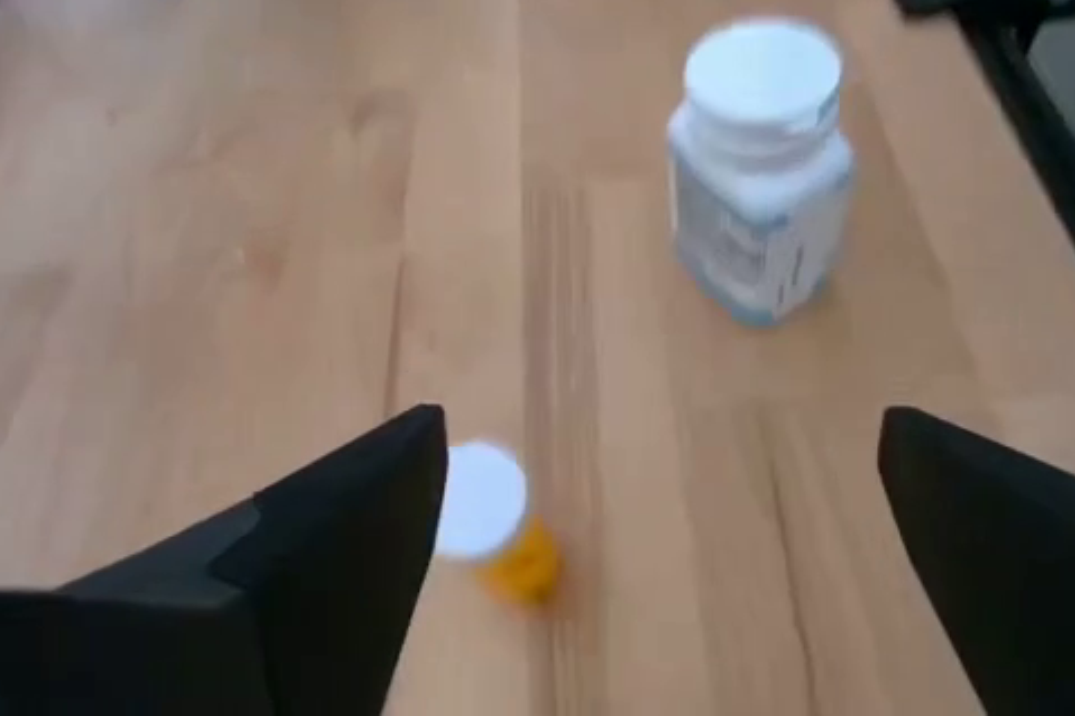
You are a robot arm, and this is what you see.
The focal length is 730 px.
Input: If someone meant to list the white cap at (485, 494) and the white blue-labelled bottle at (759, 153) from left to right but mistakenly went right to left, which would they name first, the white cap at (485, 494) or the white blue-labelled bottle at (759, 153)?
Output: the white blue-labelled bottle
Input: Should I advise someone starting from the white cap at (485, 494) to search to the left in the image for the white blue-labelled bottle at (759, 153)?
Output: no
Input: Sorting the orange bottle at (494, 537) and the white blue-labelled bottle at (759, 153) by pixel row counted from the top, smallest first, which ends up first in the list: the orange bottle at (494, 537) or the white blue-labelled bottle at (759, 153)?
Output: the white blue-labelled bottle
